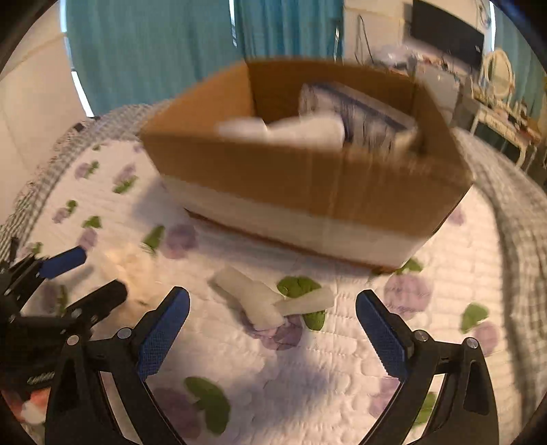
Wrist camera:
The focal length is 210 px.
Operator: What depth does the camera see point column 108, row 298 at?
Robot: 10.5 cm
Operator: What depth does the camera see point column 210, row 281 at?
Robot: 17.1 cm
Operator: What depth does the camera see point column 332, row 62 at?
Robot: 17.5 cm
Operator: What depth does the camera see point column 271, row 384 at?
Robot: 11.9 cm
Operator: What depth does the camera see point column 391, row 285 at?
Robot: 15.2 cm
